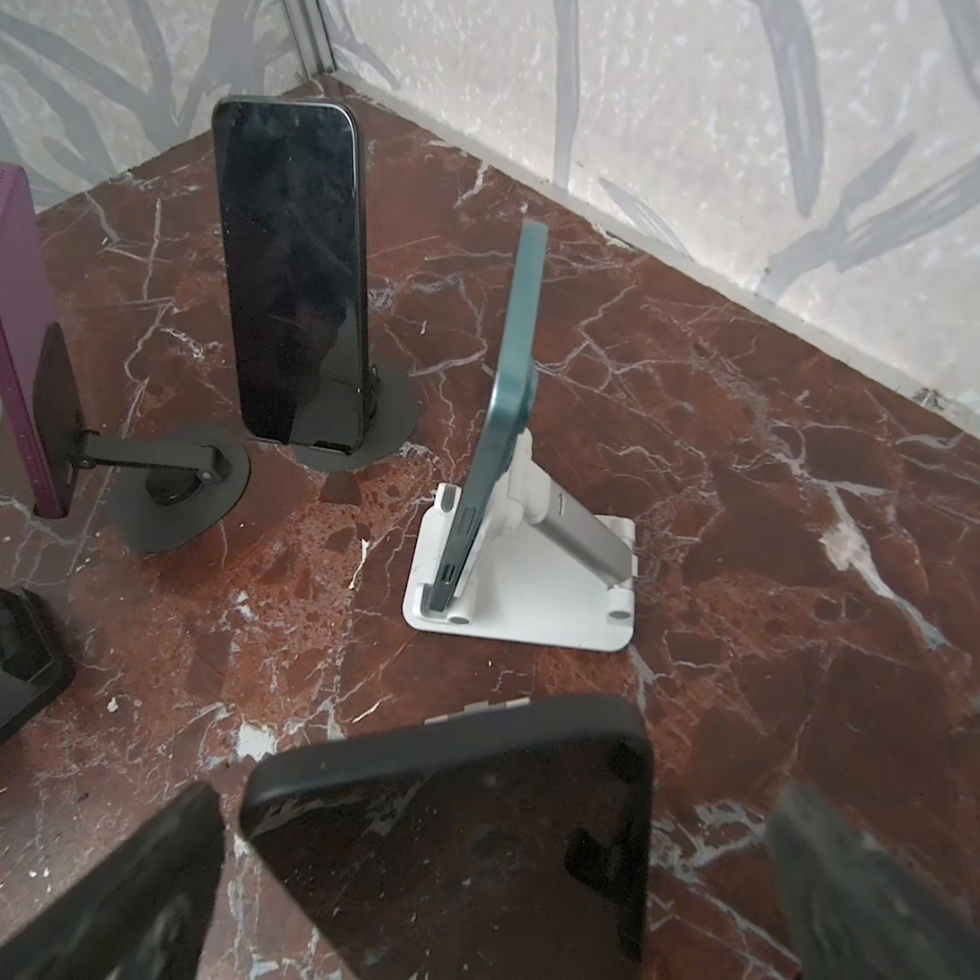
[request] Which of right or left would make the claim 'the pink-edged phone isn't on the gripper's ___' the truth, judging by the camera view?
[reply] right
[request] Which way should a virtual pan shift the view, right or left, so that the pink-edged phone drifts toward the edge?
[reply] right
